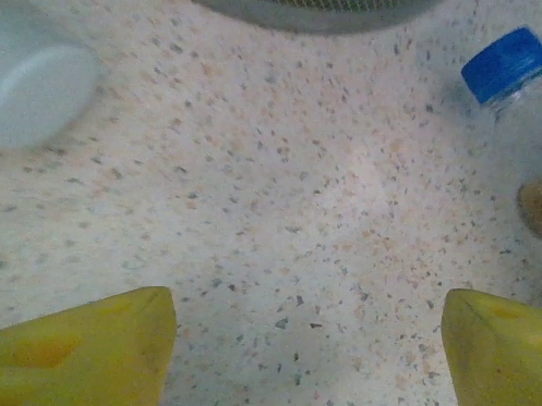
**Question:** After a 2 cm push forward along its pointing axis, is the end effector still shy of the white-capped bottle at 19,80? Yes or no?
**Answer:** Yes.

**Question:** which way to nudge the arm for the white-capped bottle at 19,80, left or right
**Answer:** Left.

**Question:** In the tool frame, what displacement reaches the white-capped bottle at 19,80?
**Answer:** Left 7.6 cm, up 4.0 cm and forward 3.8 cm.

